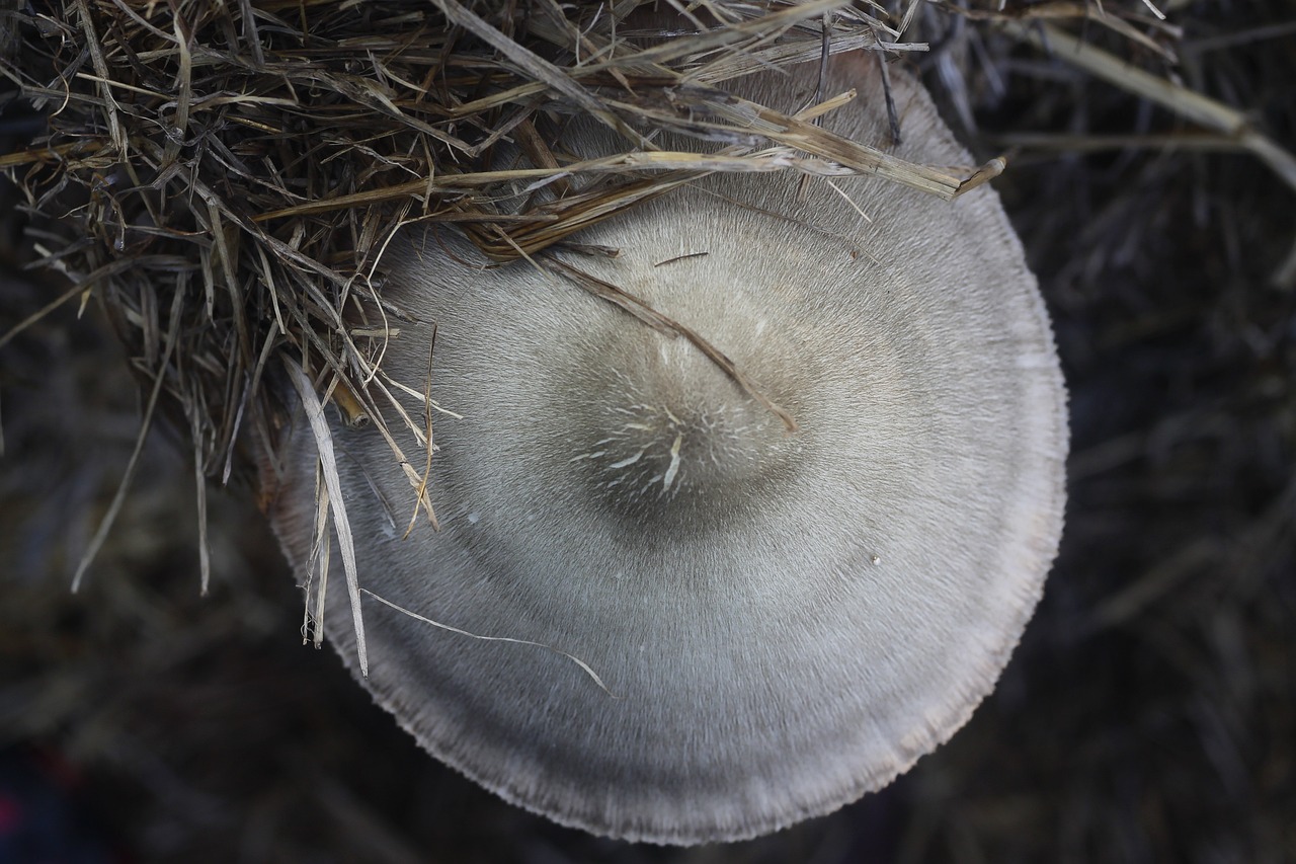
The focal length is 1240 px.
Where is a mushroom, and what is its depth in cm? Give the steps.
Pixel: (712, 495)
Edge pixels: (401, 716), (1029, 276)
Apparent span = √((1029 − 401)² + (716 − 276)²) = 767 px
Actual span ≈ 9.3 cm
Distance = focal length × actual span / apparent span = 1240 × 9.3 / 767 = 15.0 cm
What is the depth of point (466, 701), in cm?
15.6
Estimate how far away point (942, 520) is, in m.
0.152
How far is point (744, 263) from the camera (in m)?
0.146
